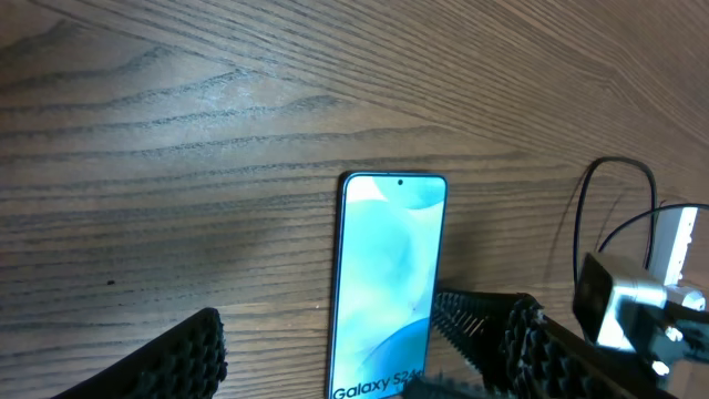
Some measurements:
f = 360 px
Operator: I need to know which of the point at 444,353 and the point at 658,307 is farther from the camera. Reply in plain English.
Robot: The point at 444,353 is the farther one.
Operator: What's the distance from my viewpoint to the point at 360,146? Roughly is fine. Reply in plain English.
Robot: I'd estimate 21cm.
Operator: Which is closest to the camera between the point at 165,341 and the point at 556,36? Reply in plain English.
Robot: The point at 165,341.
